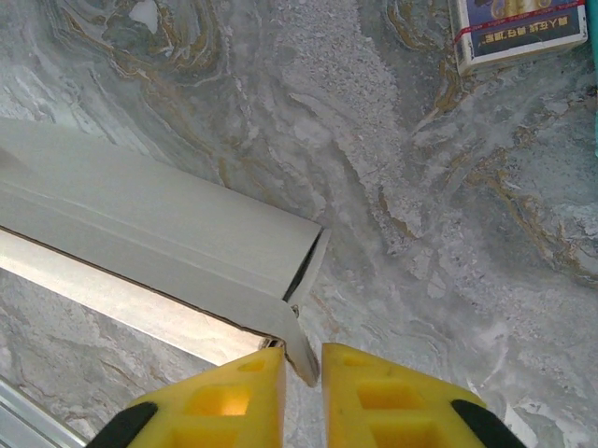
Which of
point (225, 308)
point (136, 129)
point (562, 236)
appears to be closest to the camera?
point (225, 308)

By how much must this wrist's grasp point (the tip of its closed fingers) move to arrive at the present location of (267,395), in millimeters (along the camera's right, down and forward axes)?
(-7, -4, -26)

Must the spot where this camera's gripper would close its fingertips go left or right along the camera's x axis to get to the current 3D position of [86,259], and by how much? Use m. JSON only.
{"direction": "left", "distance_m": 0.067}

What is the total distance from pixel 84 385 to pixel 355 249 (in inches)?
9.03

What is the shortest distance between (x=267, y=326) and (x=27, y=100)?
26.8 cm

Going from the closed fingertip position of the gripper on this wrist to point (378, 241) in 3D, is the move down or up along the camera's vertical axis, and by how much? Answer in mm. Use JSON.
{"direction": "up", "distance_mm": 25}

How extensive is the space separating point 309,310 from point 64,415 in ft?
0.701

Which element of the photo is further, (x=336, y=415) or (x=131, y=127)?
(x=131, y=127)

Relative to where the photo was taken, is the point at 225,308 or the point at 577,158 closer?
the point at 225,308

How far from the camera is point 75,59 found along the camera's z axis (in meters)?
0.246

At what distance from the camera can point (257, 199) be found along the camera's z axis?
9.42 inches

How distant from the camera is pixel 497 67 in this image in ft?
0.670

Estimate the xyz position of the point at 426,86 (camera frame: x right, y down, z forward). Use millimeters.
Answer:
(75, -83, 217)

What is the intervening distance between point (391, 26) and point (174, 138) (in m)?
0.153

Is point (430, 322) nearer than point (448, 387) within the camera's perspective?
No

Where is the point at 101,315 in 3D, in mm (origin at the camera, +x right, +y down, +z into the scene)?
(-146, 67, 266)

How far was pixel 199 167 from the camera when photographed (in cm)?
24.2

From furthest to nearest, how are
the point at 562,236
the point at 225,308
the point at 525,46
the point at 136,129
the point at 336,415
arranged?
the point at 136,129, the point at 562,236, the point at 525,46, the point at 225,308, the point at 336,415

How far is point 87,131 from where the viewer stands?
9.87 inches

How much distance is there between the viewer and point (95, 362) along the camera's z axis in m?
0.271

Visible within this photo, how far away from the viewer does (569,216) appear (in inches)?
8.42

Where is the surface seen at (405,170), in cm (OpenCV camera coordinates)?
(6.5, -3.3, 22.4)

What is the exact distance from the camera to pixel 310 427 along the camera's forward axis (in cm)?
25.2

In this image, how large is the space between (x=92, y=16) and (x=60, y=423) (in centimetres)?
30.0

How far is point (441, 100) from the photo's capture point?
0.711ft

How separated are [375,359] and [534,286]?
189mm

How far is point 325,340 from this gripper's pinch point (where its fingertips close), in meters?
0.157
